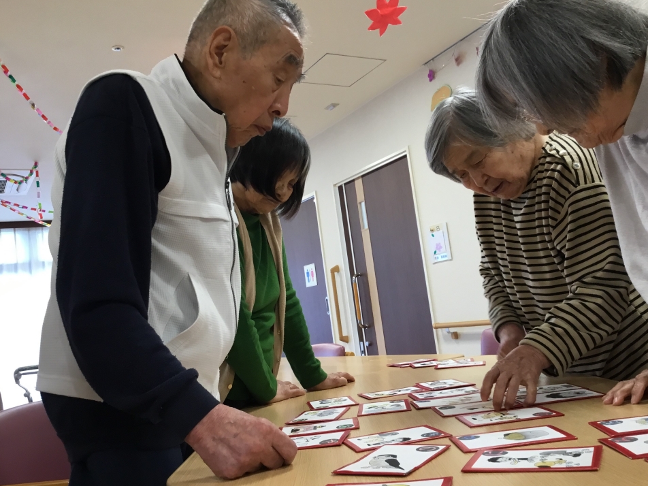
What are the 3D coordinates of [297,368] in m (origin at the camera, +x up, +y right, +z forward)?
(-0.38, -0.08, 1.68)

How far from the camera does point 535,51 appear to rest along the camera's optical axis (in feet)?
3.16

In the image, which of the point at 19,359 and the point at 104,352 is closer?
the point at 104,352

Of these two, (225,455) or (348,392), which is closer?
(225,455)

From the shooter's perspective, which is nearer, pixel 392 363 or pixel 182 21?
pixel 392 363

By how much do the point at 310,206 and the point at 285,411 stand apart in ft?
16.8

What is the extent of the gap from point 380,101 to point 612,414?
4514mm

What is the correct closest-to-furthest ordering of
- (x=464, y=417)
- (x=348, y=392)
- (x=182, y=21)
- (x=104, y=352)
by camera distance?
1. (x=104, y=352)
2. (x=464, y=417)
3. (x=348, y=392)
4. (x=182, y=21)

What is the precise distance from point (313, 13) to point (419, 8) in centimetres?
71

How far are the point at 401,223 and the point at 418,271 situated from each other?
0.47 m

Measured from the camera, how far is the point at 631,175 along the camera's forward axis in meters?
1.11

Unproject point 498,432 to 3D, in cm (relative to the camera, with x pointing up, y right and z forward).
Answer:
(-29, 27, 86)

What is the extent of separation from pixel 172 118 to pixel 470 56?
3.66 m

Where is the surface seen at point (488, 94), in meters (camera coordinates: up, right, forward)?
(0.30, 0.33, 1.13)

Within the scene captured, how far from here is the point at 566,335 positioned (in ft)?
3.86

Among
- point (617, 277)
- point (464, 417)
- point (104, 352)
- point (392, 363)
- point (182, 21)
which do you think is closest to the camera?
point (104, 352)

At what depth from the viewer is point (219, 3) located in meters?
1.07

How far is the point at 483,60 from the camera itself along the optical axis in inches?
43.0

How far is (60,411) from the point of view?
2.75 feet

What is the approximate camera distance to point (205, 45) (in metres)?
1.05

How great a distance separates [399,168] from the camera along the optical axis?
16.5 feet

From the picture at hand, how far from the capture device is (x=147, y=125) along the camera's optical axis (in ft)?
2.91

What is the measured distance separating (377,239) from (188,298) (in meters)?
4.52
